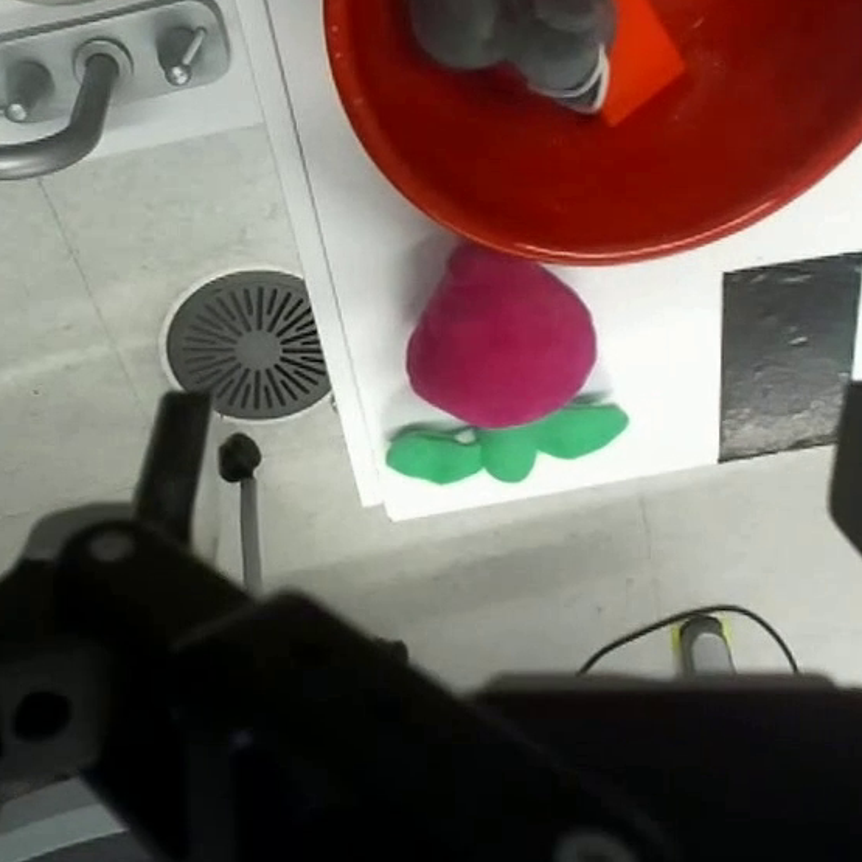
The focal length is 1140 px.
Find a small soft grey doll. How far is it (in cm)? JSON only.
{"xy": [510, 0], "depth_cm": 29.6}
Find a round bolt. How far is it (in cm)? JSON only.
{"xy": [111, 547], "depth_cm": 11.4}
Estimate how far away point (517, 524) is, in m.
1.606
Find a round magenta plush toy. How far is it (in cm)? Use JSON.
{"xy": [503, 342], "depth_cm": 35.9}
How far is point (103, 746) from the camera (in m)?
0.116
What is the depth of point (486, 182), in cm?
33.3
